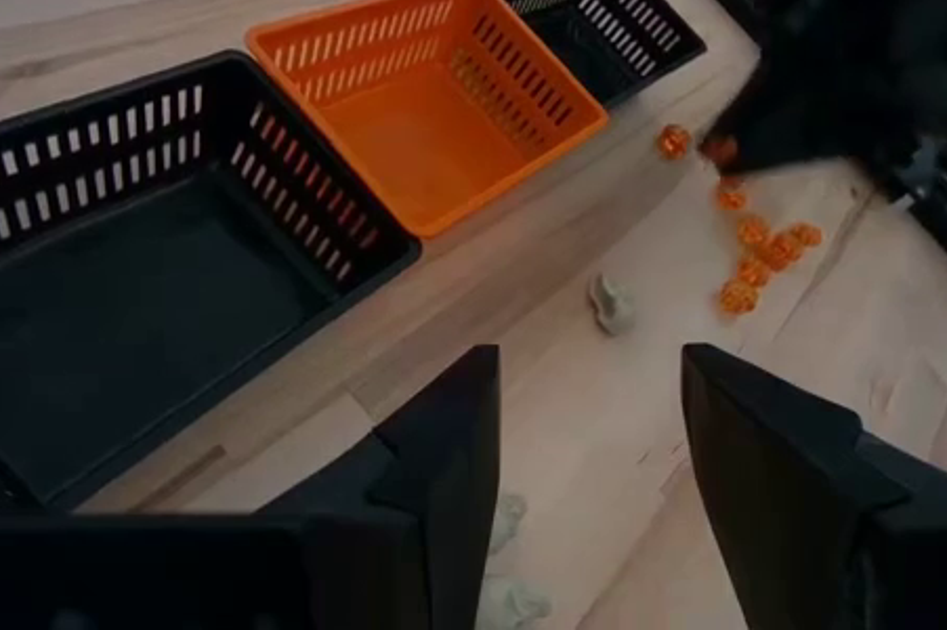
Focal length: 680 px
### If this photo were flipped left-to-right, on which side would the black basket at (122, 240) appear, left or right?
right

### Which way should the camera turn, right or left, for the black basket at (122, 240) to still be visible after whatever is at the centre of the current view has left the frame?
left

